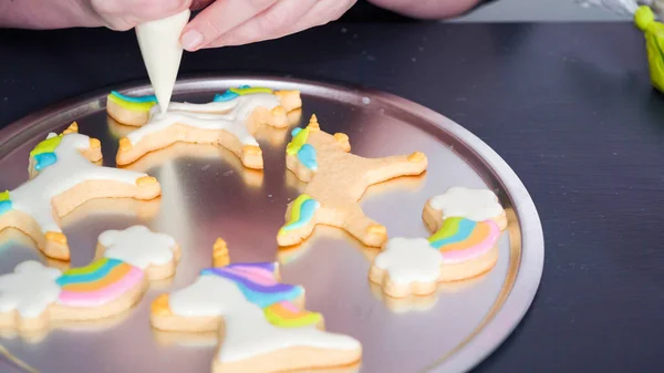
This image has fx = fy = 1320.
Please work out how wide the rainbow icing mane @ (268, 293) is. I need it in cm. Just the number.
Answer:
2.1
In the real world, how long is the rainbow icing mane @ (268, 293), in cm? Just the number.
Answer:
5.7
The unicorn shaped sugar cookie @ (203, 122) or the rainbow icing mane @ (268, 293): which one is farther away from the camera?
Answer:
unicorn shaped sugar cookie
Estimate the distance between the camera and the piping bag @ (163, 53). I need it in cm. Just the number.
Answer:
67.7
